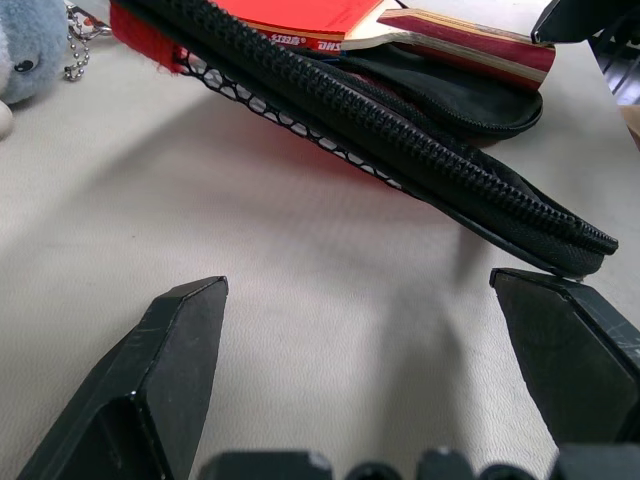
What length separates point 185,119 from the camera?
0.17 meters

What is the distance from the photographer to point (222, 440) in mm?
87

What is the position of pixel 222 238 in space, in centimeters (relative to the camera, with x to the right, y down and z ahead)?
(-3.1, -0.1, 12.7)

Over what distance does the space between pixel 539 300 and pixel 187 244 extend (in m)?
0.10

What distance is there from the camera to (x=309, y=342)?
0.345 ft

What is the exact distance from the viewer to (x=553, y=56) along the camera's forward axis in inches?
7.28

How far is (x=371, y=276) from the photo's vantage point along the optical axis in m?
0.12

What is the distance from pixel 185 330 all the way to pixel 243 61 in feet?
0.17

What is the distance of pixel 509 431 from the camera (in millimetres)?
95

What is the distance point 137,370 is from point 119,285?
0.193ft

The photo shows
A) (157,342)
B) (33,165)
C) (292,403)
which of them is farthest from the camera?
(33,165)

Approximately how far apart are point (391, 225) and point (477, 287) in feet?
0.11

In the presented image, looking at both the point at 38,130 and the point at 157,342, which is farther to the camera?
the point at 38,130

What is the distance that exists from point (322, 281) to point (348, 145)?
0.05 m

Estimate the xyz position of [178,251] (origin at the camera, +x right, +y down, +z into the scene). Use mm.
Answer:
(-44, 3, 122)

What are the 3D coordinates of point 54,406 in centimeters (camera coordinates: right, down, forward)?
(-6.0, 3.7, 8.8)

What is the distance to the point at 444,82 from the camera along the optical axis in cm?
18.5

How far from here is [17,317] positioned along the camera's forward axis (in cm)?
10.1

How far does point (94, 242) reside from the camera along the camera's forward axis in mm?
121

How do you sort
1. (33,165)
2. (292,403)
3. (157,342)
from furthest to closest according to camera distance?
1. (33,165)
2. (292,403)
3. (157,342)

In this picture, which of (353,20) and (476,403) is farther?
(353,20)

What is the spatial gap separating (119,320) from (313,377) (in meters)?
0.05
